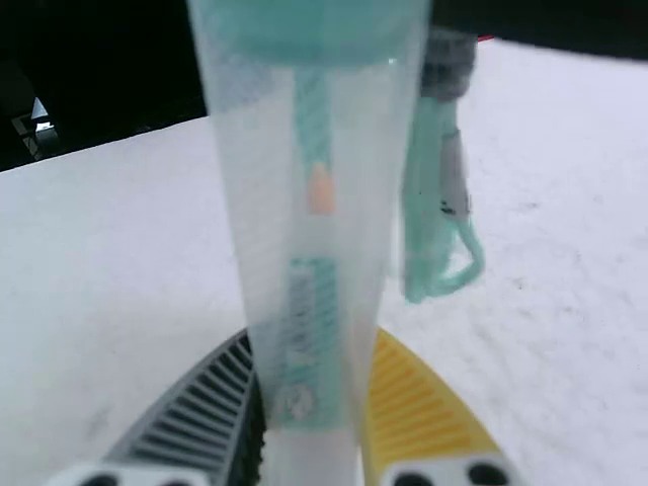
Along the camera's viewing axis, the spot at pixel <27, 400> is 26.5 cm out.
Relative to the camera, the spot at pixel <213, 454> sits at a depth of 10.7 cm.
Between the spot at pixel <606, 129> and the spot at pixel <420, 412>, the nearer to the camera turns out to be the spot at pixel <420, 412>.
